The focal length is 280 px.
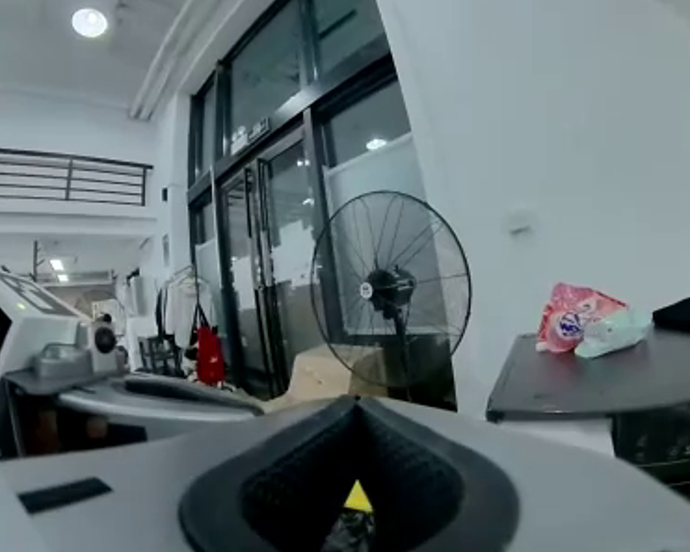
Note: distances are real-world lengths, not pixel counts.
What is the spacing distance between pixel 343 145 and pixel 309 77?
2.646ft

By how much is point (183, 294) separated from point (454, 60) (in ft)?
10.42

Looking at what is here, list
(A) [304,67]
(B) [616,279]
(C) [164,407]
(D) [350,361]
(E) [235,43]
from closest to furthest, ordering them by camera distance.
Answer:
(C) [164,407]
(B) [616,279]
(D) [350,361]
(A) [304,67]
(E) [235,43]

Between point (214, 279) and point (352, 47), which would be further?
point (214, 279)

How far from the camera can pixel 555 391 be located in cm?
39.9

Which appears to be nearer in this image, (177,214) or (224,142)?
(224,142)

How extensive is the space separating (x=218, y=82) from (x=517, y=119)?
3930 millimetres

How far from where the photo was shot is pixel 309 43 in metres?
2.17

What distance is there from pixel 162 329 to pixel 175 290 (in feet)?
1.79

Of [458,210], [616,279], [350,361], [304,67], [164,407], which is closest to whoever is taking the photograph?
[164,407]

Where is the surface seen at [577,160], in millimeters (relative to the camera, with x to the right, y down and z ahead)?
(907, -443, 849)

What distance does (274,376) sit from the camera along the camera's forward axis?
257.5 cm

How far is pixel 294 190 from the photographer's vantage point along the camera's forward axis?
92.97 inches

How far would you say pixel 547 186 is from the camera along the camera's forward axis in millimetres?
939

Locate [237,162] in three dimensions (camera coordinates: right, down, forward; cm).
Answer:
(-117.3, -121.6, 279.8)

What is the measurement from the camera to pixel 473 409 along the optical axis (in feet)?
3.91

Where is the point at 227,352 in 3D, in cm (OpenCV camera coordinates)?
(-133.1, 87.3, 303.4)

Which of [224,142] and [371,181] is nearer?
[371,181]

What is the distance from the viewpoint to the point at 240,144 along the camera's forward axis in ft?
8.81

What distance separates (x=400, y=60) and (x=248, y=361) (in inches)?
119.41

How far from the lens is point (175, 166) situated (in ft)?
11.95

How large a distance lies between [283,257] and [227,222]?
44.46 inches

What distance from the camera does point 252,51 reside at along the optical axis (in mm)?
2886
